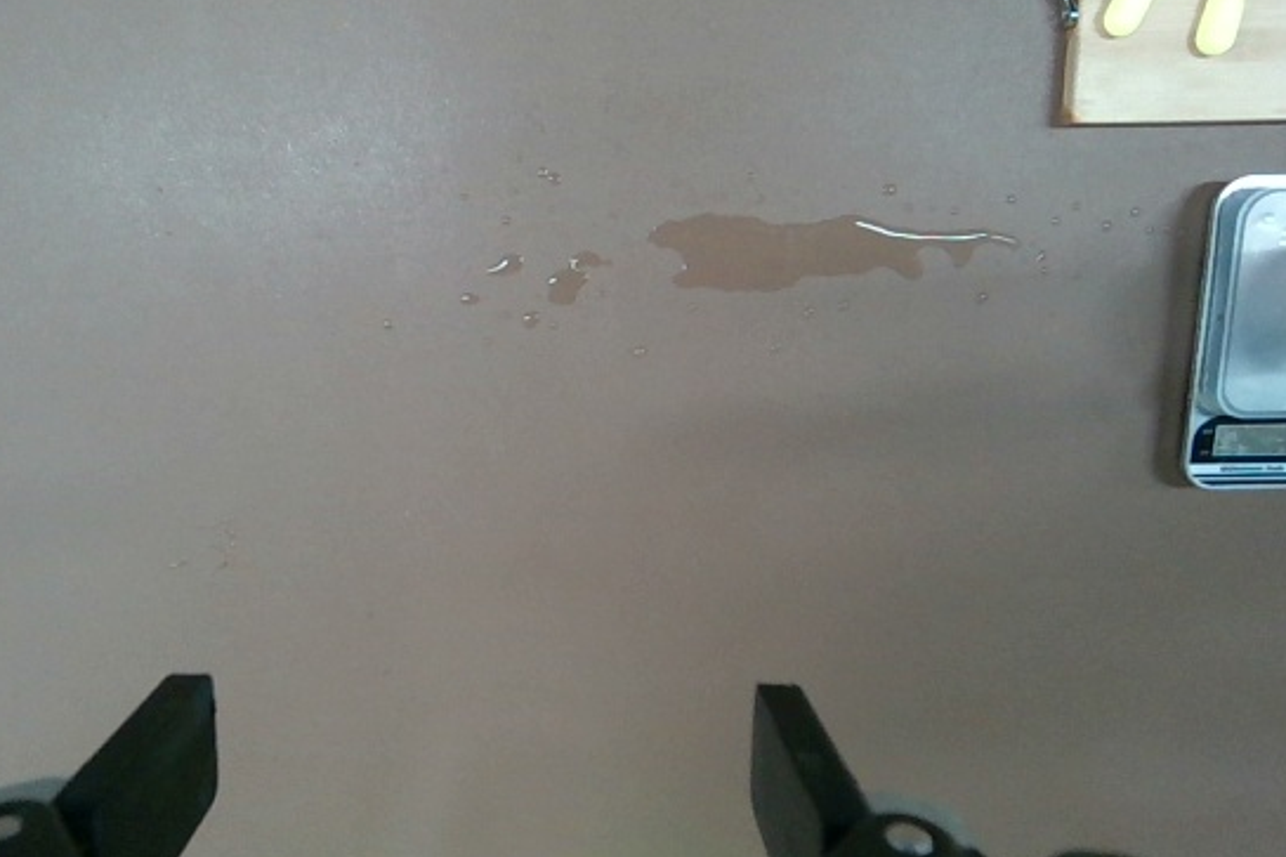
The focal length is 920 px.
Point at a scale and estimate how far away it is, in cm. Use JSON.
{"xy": [1239, 367], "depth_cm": 56.9}
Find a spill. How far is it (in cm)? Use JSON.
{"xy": [732, 253], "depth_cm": 60.0}
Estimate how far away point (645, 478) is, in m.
0.633
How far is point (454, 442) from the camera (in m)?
0.631
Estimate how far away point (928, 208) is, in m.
0.591
